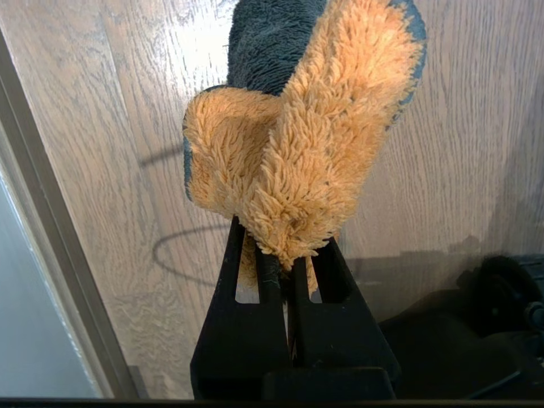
Prompt: Which is farther out, the spot at pixel <511, 379> or the spot at pixel <500, 188>? Reply in plain English.
Response: Looks like the spot at pixel <500, 188>.

Prompt: Which is farther out, the spot at pixel <466, 250> or the spot at pixel <116, 42>? Reply in plain English.
Response: Looks like the spot at pixel <466, 250>.

Prompt: Which is farther out, the spot at pixel <13, 50> or the spot at pixel <355, 246>? Reply in plain English.
Response: Looks like the spot at pixel <355, 246>.

